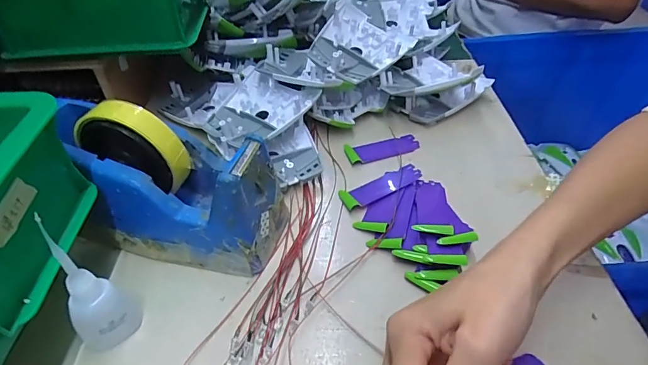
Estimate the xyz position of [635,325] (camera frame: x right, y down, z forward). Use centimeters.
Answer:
(21.6, 9.9, 28.1)

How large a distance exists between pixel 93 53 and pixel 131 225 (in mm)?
187

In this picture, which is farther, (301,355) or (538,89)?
(538,89)

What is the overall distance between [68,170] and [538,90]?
77.1 centimetres

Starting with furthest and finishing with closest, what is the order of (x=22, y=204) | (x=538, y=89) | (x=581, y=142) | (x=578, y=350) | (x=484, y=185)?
(x=581, y=142)
(x=538, y=89)
(x=484, y=185)
(x=578, y=350)
(x=22, y=204)

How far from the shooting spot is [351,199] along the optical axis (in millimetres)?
369

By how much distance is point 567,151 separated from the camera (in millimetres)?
845

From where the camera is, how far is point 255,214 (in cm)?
30.0

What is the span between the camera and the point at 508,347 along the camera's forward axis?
201 millimetres

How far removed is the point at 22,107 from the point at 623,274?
50.5cm

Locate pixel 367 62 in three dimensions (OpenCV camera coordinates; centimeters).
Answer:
(4.8, -13.1, 44.3)

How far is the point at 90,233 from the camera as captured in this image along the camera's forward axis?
35.1cm

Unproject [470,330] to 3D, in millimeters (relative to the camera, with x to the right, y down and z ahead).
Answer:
(74, 74, 204)

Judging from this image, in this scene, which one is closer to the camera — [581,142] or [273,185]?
[273,185]

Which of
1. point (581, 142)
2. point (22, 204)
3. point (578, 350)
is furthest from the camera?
point (581, 142)

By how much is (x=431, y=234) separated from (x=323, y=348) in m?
0.12

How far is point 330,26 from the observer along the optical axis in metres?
0.46

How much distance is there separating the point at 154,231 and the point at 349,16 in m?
0.32

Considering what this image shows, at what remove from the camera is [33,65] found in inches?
15.48

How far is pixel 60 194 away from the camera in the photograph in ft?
0.87

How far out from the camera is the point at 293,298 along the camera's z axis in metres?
0.30

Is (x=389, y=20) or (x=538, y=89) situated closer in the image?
(x=389, y=20)

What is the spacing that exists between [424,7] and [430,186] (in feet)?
1.00
